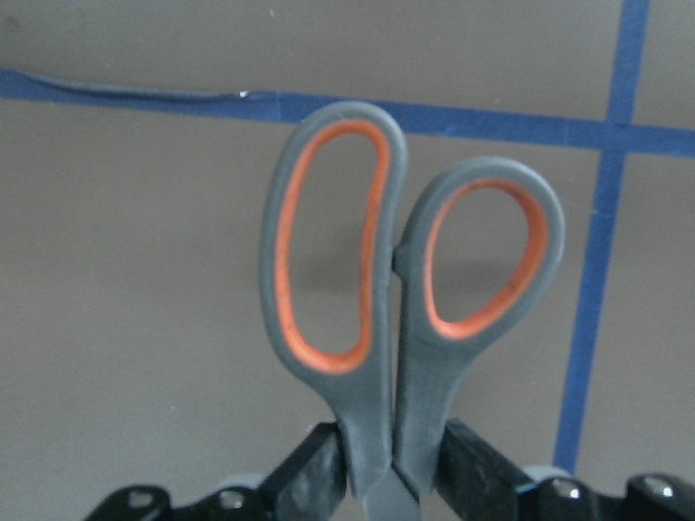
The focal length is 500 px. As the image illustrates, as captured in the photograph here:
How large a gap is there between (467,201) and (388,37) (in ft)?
0.205

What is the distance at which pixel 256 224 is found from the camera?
176 mm

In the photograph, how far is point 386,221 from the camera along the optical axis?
139 millimetres

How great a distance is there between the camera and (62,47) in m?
0.163

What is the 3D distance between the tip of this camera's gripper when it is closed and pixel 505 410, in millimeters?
59

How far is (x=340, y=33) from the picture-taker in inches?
6.67

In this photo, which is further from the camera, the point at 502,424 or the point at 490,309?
the point at 502,424

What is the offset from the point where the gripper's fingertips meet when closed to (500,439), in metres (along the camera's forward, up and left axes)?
(0.035, -0.011, -0.046)

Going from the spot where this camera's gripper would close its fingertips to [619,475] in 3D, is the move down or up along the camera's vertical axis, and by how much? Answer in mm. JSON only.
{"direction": "down", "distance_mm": 28}

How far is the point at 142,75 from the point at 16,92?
0.041 metres

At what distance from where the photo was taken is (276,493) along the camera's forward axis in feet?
0.349

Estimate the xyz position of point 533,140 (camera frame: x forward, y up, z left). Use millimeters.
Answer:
(180, 44, -66)

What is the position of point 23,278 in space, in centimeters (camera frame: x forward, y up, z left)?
(17.2, -0.6, 11.2)

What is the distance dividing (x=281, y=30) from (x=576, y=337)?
0.504ft

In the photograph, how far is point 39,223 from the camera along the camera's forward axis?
0.558ft

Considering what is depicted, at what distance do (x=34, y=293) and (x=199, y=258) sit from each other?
0.058m

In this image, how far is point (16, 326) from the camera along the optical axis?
6.86 inches

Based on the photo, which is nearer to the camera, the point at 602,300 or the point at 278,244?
the point at 278,244

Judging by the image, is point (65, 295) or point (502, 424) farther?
point (502, 424)

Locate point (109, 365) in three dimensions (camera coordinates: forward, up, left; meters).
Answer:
(0.179, -0.037, 0.085)

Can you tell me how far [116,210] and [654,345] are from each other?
206mm

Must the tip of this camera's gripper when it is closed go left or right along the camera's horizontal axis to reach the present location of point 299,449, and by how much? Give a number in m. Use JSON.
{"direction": "left", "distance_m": 0.025}

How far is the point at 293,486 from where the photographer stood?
11.0 centimetres

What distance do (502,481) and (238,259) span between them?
0.110 meters

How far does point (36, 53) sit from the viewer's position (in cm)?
16.2
